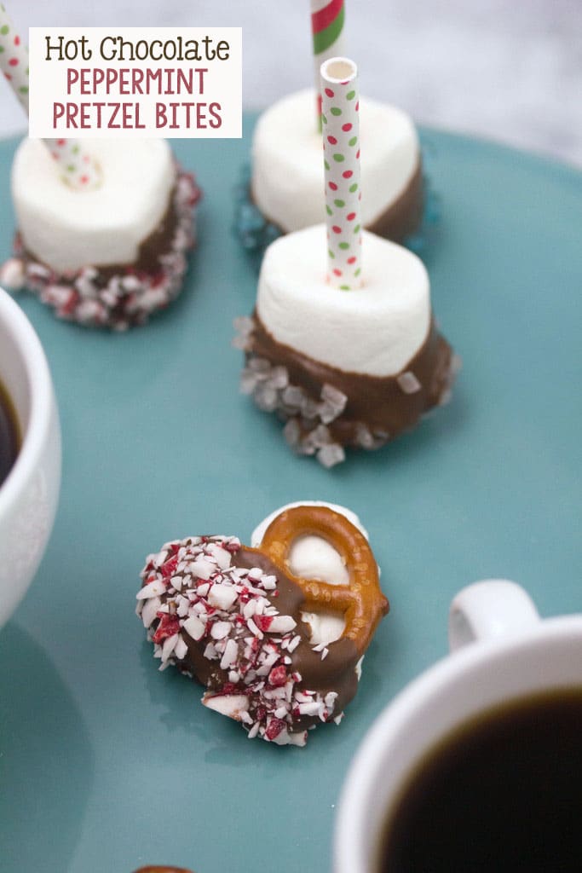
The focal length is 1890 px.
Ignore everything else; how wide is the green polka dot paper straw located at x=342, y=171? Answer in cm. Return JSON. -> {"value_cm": 0.6}
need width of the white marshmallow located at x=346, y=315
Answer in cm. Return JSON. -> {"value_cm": 3.1}
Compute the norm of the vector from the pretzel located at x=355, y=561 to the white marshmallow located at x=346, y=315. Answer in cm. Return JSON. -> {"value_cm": 4.4}
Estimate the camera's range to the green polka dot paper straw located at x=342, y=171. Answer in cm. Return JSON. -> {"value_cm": 31.5}
